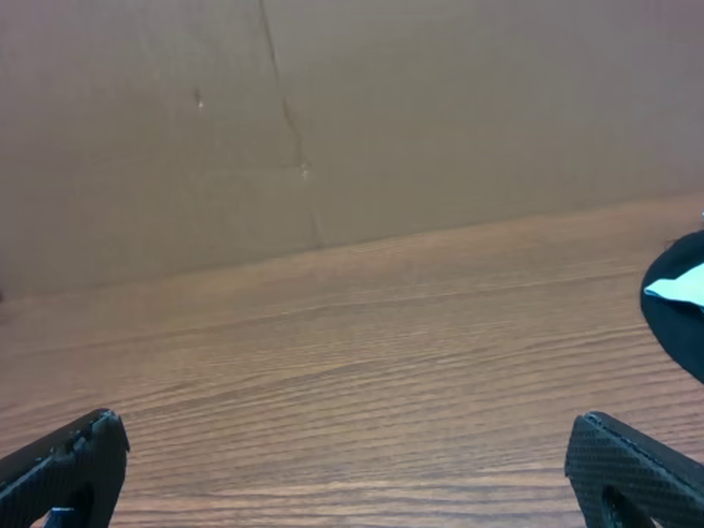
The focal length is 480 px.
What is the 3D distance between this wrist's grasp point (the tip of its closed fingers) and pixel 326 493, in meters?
0.233

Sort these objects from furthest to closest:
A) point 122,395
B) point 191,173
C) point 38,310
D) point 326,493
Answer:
point 38,310
point 191,173
point 122,395
point 326,493

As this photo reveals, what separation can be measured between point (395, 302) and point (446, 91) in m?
0.253

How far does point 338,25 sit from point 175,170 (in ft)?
0.880

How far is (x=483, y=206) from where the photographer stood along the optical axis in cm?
60.8

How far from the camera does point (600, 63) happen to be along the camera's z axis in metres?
0.527

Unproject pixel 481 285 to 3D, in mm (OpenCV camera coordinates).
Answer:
(132, 22, 486)

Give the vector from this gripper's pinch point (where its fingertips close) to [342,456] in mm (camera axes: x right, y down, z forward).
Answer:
(-5, 97, 229)

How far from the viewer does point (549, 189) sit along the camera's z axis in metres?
0.594

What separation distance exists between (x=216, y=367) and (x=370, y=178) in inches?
11.64

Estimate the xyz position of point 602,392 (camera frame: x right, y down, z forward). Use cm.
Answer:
(17.2, 8.8, 32.8)

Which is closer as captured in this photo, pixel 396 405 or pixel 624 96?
pixel 396 405

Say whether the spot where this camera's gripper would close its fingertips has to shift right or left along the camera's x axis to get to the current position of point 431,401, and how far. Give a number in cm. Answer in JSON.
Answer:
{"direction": "right", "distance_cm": 6.1}

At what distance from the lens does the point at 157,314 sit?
1.884 feet

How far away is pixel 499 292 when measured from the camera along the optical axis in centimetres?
46.8

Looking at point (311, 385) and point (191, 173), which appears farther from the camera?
point (191, 173)

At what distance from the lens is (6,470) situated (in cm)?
6.6

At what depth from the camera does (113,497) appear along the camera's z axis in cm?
9.1

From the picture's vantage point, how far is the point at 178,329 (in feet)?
1.736

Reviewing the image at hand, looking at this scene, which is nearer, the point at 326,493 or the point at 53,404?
the point at 326,493

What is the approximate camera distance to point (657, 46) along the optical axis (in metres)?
0.516

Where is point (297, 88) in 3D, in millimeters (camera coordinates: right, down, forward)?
(-64, -205, 554)

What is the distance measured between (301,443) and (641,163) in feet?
1.692

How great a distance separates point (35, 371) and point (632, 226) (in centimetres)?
67.4

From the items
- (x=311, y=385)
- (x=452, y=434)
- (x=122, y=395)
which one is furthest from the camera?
(x=122, y=395)

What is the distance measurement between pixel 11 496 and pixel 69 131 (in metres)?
0.637

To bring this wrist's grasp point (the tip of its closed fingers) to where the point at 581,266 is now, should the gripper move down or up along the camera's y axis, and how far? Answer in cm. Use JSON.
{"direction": "up", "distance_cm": 3.2}
